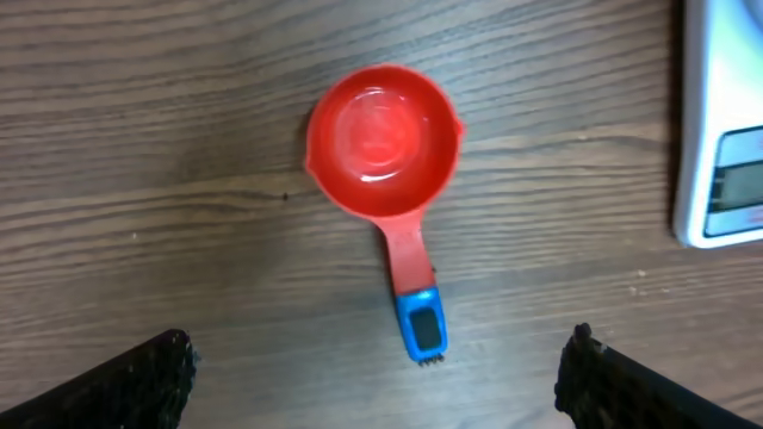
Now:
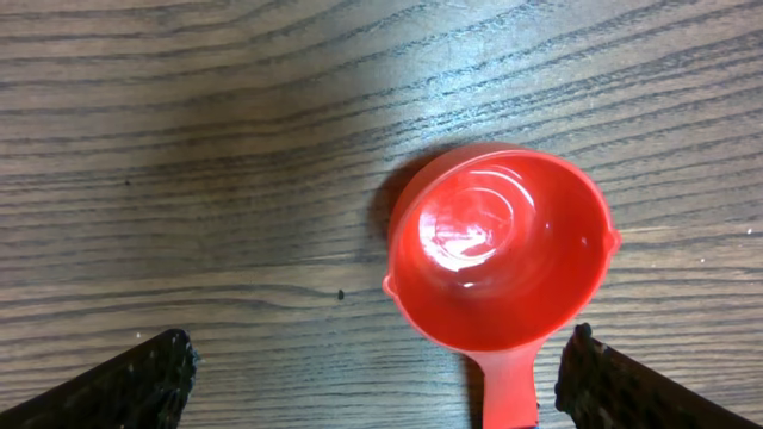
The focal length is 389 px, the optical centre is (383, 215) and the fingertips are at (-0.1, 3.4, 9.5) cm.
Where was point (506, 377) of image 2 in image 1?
[402, 238]
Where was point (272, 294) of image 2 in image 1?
[233, 199]
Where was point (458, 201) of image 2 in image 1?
[364, 116]
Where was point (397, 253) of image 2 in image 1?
[316, 146]
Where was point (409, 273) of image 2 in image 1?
[328, 165]
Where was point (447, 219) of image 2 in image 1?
[358, 131]
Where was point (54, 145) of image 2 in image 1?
[67, 90]
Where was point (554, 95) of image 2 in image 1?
[428, 41]
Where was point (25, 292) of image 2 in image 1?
[45, 204]
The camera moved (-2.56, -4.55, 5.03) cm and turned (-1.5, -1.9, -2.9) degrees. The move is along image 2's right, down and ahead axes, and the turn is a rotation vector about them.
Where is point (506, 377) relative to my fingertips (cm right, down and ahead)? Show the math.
In image 1: (402, 238)
Lens distortion: small
With the camera's turn undone = (402, 238) rotated by (1.5, 1.9, 2.9) degrees = (414, 229)
Shift in y = 229 - 377 = -148 px
Pixels from centre = 229 - 215 = 14 px
Depth = (focal length * move down - pixels from centre * move ahead) / shift = (389 * (-4.55) - 14 * 5.03) / (-148) = (-1769.95 - 70.42) / (-148) = -1840.37 / (-148) = 12.4 cm
Right of the camera = (x - centre x) * depth / focal length = (506 - 383) * 12.4 / 389 = 3.9 cm
Down from the camera = (y - centre y) * depth / focal length = (377 - 215) * 12.4 / 389 = 5.2 cm
From the fingertips = (right, down, depth) - fingertips = (3.9, 5.2, 12.4) - (-0.1, 3.4, 9.5) = (4.0, 1.8, 2.9) cm
If I closed now, would that point be between the fingertips? no
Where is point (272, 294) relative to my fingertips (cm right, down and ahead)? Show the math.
In image 1: (233, 199)
Lens distortion: small
With the camera's turn undone = (233, 199) rotated by (1.5, 1.9, 2.9) degrees = (249, 182)
Shift in y = 182 - 294 = -112 px
Pixels from centre = 182 - 215 = -33 px
Depth = (focal length * move down - pixels from centre * move ahead) / shift = (389 * (-4.55) - (-33) * 5.03) / (-112) = (-1769.95 - (-165.99)) / (-112) = -1603.96 / (-112) = 14.3 cm
Right of the camera = (x - centre x) * depth / focal length = (272 - 383) * 14.3 / 389 = -4.1 cm
Down from the camera = (y - centre y) * depth / focal length = (294 - 215) * 14.3 / 389 = 2.9 cm
From the fingertips = (right, down, depth) - fingertips = (-4.1, 2.9, 14.3) - (-0.1, 3.4, 9.5) = (-4.0, -0.5, 4.8) cm
If I closed now, would that point be between the fingertips? no
